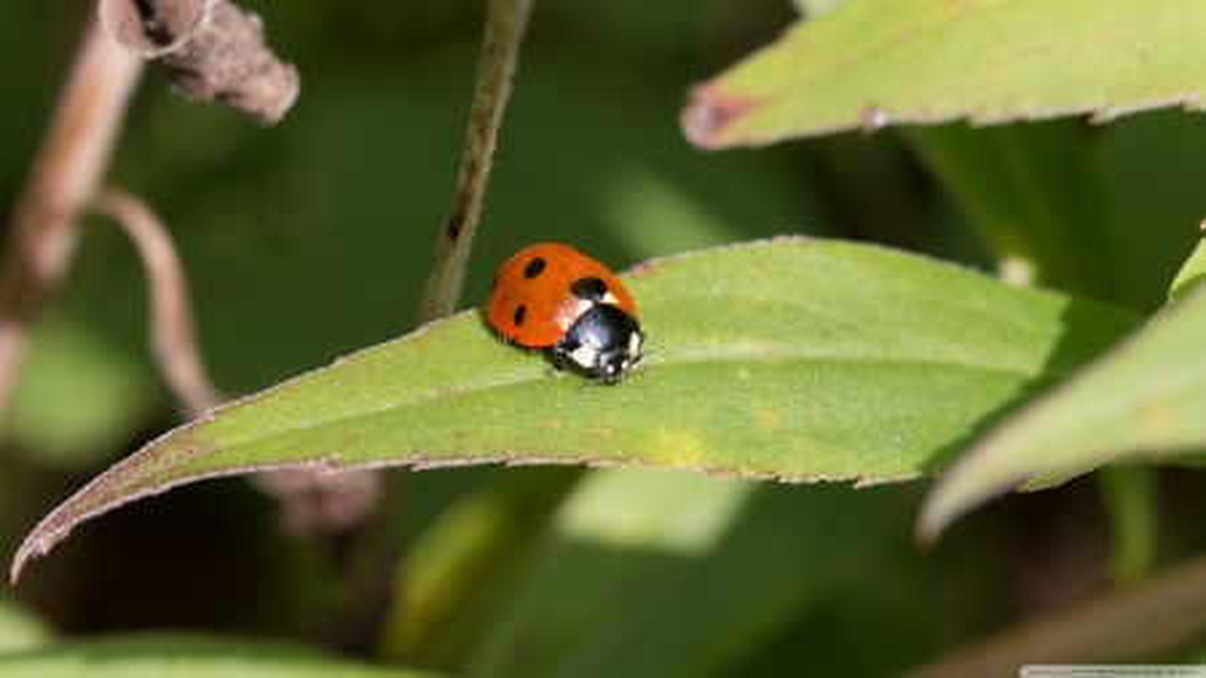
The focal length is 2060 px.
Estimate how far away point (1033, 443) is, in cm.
5.7
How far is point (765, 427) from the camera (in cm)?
7.9
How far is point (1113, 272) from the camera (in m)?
0.10
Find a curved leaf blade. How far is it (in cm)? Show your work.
Location: (698, 400)
Endpoints: (22, 545), (1132, 320)
Span in the image = √((1132 - 22)² + (545 - 320)²) = 1133 px
True span ≈ 4.4 cm
Distance from the camera = focal length · true span / span in the image = 2060 · 4.4 / 1133 = 8.0 cm
